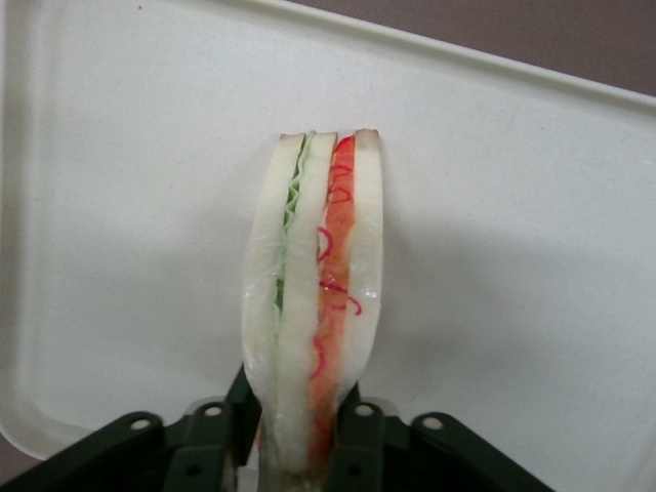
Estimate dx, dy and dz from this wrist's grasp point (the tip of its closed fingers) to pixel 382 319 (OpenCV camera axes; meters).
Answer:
(0.039, -0.017, 0.046)

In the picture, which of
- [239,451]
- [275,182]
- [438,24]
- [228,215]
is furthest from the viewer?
[228,215]

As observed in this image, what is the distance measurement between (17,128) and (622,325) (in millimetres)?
319

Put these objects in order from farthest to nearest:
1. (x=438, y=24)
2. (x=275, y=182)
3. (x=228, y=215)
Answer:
(x=228, y=215), (x=438, y=24), (x=275, y=182)

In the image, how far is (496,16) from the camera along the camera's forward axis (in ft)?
0.57

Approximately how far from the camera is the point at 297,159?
0.17m

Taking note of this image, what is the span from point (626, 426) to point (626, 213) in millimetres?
120

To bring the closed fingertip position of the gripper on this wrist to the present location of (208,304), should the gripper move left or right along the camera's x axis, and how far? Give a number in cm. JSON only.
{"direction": "left", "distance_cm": 5.4}

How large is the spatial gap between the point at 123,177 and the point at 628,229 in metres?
0.25

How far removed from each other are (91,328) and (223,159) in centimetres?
12.3

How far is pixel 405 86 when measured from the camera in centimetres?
18.1

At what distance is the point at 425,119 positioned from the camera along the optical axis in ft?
0.60

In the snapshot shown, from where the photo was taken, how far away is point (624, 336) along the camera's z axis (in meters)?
0.20

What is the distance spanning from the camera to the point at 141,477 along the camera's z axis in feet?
0.34

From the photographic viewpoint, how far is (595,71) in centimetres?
17.6

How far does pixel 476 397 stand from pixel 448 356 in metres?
0.03

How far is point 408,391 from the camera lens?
219 millimetres

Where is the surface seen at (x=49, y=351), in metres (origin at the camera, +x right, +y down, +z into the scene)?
(-0.161, 0.057, 0.227)

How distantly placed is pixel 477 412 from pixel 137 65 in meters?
0.25

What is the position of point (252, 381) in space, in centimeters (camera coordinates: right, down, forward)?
(-2.4, 4.1, 12.3)

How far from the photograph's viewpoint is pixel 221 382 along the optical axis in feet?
0.74

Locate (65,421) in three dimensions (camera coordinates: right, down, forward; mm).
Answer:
(-160, 103, 238)

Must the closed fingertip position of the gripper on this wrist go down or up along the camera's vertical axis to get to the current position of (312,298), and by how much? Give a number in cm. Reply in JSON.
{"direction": "up", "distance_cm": 3.7}

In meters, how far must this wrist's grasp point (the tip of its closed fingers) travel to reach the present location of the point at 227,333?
0.07

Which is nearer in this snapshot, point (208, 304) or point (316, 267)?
point (316, 267)
